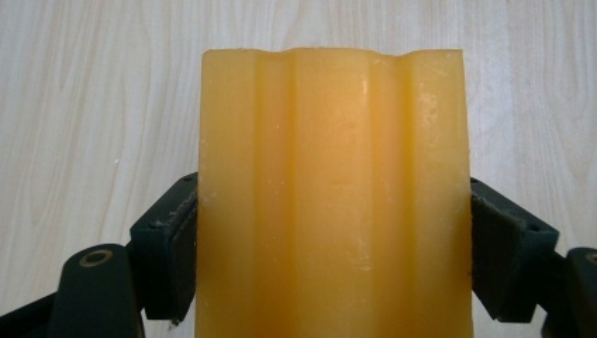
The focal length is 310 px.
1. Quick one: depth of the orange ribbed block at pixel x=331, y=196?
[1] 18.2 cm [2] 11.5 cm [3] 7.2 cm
3
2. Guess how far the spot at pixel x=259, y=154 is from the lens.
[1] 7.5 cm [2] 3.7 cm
1
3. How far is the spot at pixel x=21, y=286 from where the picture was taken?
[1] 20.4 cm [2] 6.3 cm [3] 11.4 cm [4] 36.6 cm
1
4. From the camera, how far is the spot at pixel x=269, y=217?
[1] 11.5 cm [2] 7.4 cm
2
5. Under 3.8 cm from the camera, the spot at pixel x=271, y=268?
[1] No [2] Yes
1
